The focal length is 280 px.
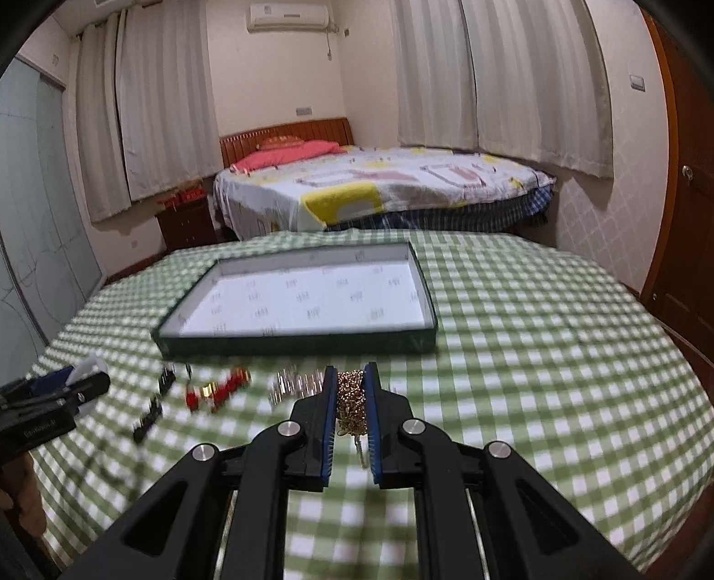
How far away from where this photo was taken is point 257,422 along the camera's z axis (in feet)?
0.679

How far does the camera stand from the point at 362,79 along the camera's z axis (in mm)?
2186

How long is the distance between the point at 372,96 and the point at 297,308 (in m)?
2.653

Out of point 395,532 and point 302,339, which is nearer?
point 395,532

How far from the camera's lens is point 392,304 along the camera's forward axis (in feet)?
1.107

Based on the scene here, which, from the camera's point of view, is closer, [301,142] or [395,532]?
[395,532]

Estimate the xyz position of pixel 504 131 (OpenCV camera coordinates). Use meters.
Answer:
(0.881, -0.959, 1.297)

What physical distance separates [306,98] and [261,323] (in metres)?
2.892

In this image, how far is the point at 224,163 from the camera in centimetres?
213.5

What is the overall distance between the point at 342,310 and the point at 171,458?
0.250 meters

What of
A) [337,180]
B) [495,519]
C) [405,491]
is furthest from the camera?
[337,180]

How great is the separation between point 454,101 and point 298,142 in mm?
1325

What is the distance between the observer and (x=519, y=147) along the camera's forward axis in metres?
1.245

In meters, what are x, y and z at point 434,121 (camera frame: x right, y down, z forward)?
(0.558, -1.208, 1.671)

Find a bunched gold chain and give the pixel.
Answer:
(351, 399)

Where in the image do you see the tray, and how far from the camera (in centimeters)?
[294,344], 26.1 centimeters

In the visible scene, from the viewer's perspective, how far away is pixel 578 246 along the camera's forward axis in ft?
4.051

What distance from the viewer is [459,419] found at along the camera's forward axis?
0.635 ft

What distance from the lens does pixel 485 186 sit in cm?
97.9
